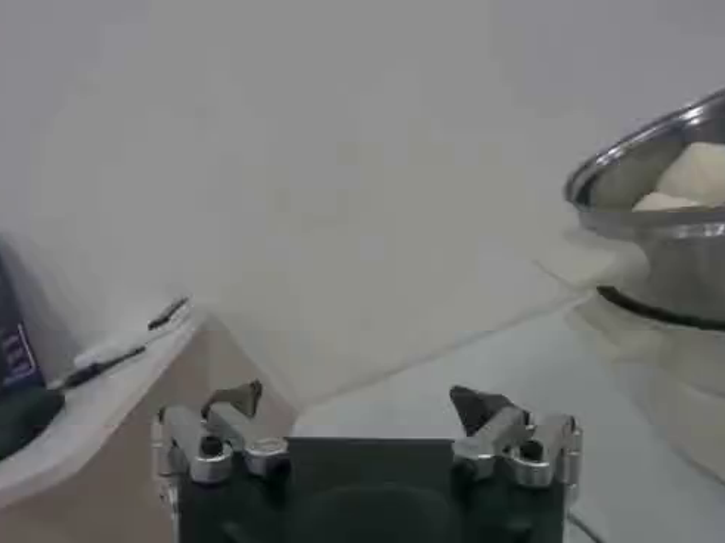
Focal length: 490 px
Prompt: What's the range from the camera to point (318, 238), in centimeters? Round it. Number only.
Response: 68

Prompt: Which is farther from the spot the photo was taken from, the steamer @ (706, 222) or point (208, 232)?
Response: point (208, 232)

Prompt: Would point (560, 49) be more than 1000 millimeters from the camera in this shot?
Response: No.

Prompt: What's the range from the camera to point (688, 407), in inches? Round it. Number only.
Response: 13

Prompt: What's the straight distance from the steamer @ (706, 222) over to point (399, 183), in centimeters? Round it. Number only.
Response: 43

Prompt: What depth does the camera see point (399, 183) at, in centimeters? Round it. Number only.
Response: 66

